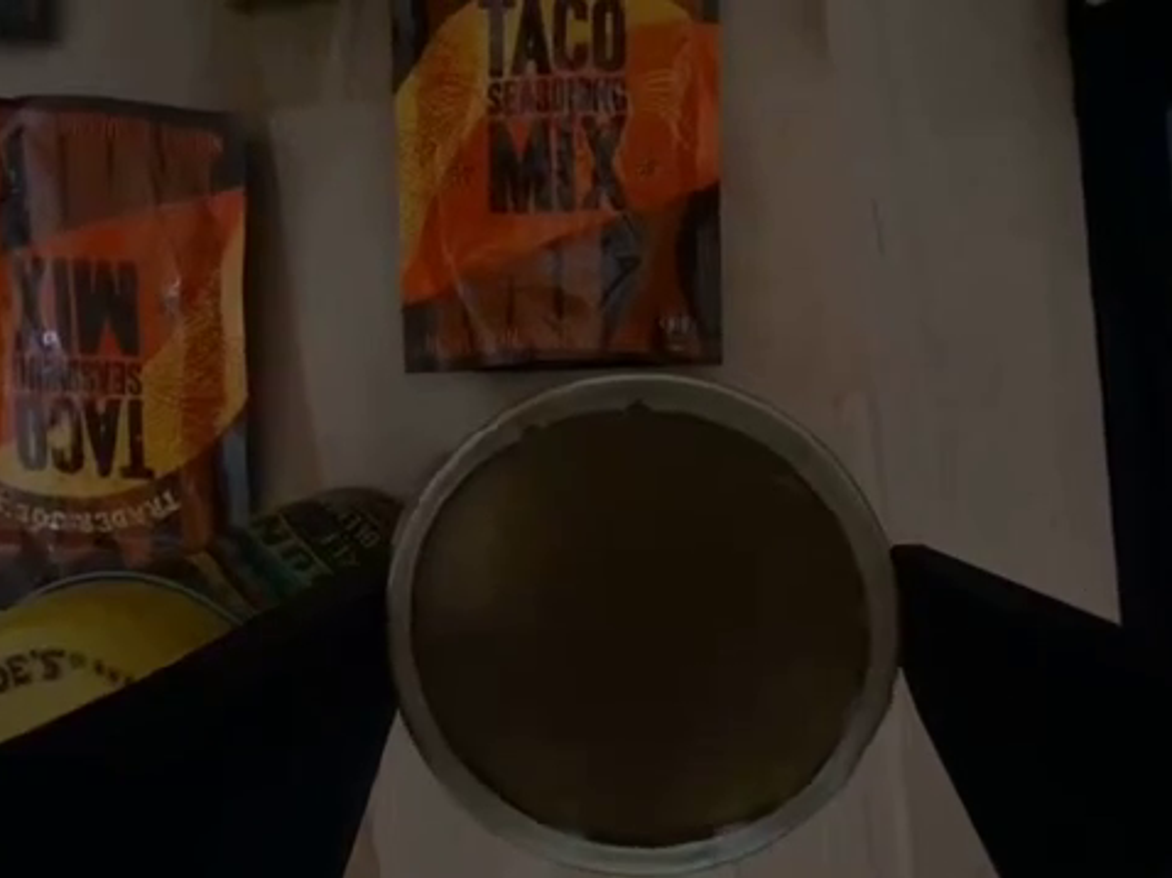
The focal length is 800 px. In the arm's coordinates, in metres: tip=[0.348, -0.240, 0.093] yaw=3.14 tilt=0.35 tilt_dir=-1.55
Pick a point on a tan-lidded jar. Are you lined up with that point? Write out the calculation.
Tan-lidded jar: at (636, 624)
Spot straight below the gripper: (655, 586)
Error right in the image: about -0.003 m
Error up in the image: about -0.002 m
Image right, in the arm's axes = (cos(yaw), sin(yaw)) = (cos(3.14), sin(3.14)) = (-1.000, 0.002)
Image up, in the arm's axes = (-sin(yaw), cos(yaw)) = (-0.002, -1.000)
Move = error right * image right + error up * image up = -0.003 * (-1.000, 0.002) + (-0.002) * (-0.002, -1.000) = (0.003, 0.002) m
Goal = tip + move = (0.348, -0.240) + (0.003, 0.002) = (0.351, -0.238) m
Distance to move = sqrt(0.003^2 + 0.002^2) = 0.004 m
Lined up (within 0.02 m)? 0.004 < 0.02, so yes
